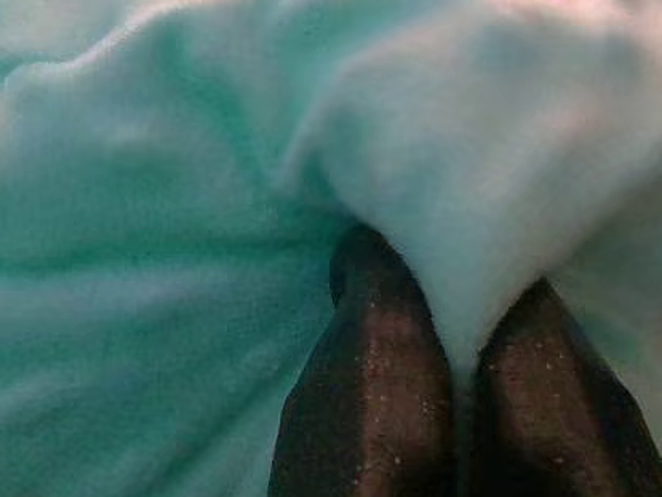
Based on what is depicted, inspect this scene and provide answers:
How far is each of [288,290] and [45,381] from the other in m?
0.03

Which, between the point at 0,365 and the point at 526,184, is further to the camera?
the point at 0,365

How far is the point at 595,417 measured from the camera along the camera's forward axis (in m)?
0.06

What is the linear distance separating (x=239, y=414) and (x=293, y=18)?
56 mm

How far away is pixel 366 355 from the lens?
6.3 centimetres

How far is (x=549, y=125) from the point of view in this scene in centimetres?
7.6

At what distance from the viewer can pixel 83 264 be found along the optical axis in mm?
98

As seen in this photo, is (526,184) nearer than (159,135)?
Yes

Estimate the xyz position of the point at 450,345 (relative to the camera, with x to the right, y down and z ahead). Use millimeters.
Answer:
(12, 10, 68)

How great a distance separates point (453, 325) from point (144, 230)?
5.1 cm

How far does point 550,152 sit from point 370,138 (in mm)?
21

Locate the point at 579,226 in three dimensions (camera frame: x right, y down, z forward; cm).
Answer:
(2.9, -0.3, 7.4)

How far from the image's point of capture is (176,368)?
3.72 inches

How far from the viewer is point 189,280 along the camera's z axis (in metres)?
0.10

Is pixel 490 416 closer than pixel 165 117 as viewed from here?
Yes

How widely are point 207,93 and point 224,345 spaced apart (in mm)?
37

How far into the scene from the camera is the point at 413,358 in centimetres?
6.3

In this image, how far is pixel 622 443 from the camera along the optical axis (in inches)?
2.37

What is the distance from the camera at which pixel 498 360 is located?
0.206 ft

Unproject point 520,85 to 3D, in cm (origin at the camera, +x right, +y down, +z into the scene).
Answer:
(2.4, -2.0, 7.9)

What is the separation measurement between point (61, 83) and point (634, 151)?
8.2cm
